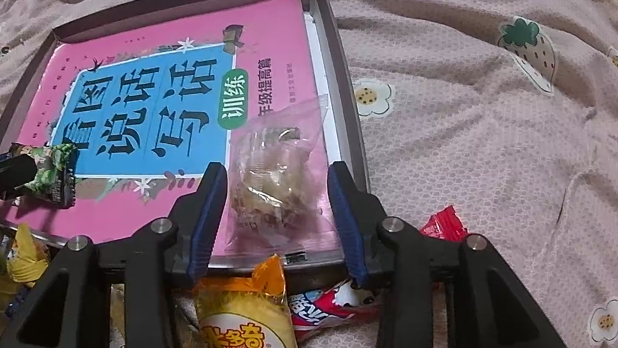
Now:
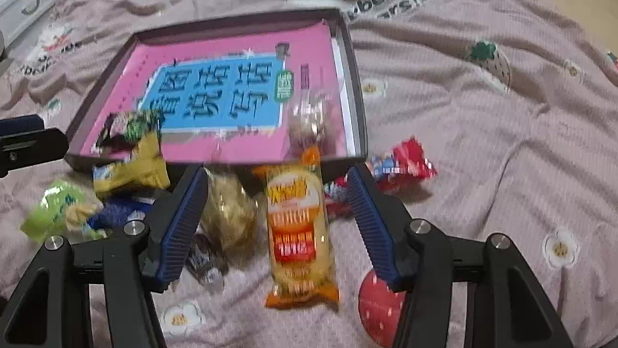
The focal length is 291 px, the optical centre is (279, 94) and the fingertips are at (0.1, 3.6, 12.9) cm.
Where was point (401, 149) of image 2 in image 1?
[430, 227]
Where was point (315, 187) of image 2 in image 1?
[278, 334]
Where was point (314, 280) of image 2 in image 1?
out of view
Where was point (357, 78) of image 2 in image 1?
[346, 78]
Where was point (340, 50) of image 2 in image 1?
[317, 32]
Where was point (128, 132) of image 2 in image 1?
[32, 185]
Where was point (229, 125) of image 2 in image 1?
[154, 170]
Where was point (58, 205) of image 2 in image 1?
out of view
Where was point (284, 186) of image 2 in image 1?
[227, 331]
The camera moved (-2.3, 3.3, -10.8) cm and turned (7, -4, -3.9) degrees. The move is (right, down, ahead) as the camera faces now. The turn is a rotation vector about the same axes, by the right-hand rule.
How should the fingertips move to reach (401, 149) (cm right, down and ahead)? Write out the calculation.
Same point in image 1: (430, 227)
Lens distortion: too large to triangulate
Depth ≈ 18.6 cm
Right of the camera ≈ 8.4 cm
Down from the camera ≈ 3.8 cm
Offset = (right, down, depth) − fingertips = (8.4, 3.8, 18.6) − (0.1, 3.6, 12.9) = (8.3, 0.2, 5.7) cm
If I closed now, would that point be between the fingertips? no
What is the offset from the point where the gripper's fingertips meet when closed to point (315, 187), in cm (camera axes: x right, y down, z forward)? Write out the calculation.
Same point in image 1: (278, 334)
Lens distortion: too large to triangulate
Depth ≈ 17.2 cm
Right of the camera ≈ 2.2 cm
Down from the camera ≈ 5.7 cm
Offset = (right, down, depth) − fingertips = (2.2, 5.7, 17.2) − (0.1, 3.6, 12.9) = (2.1, 2.1, 4.3) cm
If I closed now, would that point be between the fingertips? no
